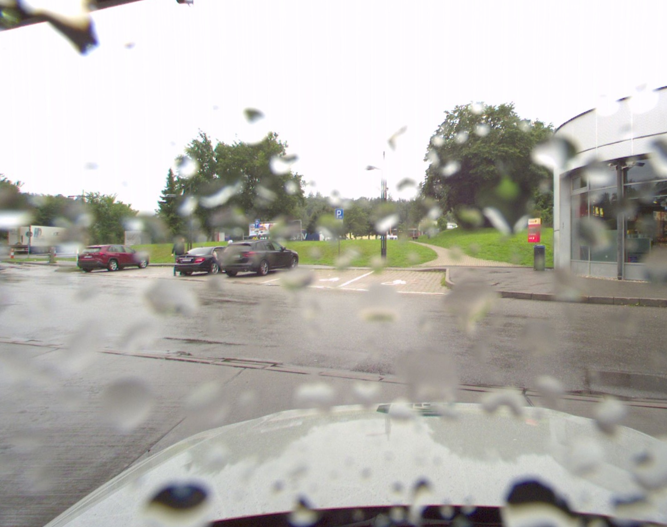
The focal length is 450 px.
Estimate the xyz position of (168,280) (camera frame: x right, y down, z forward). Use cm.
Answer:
(-677, 66, 2053)

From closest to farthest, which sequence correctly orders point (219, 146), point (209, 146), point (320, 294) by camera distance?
1. point (320, 294)
2. point (219, 146)
3. point (209, 146)

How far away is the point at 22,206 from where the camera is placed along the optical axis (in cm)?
8117

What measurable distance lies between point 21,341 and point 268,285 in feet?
30.4

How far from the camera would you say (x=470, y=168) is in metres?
45.0

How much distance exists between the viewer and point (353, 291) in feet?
44.6

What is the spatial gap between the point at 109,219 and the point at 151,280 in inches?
2513

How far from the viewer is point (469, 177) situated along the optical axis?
4314 cm

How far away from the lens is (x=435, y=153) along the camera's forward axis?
136 feet

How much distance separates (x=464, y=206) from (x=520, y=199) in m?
7.17

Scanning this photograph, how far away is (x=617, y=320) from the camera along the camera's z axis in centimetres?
729

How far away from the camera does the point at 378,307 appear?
983 centimetres

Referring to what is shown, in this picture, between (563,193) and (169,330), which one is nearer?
(169,330)

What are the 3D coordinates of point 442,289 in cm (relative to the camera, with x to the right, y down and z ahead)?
(326, 76, 1299)

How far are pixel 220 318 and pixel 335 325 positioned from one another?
8.76 ft

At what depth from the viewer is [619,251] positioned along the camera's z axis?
1243 cm

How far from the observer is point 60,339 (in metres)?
8.00

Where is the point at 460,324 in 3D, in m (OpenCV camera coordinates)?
(2.20, 1.03, 7.53)

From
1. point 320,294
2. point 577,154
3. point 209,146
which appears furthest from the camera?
point 209,146

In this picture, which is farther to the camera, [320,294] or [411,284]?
[411,284]

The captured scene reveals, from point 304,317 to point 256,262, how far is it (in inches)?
477

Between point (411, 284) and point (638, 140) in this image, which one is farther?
point (411, 284)

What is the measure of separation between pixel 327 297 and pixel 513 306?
5105mm
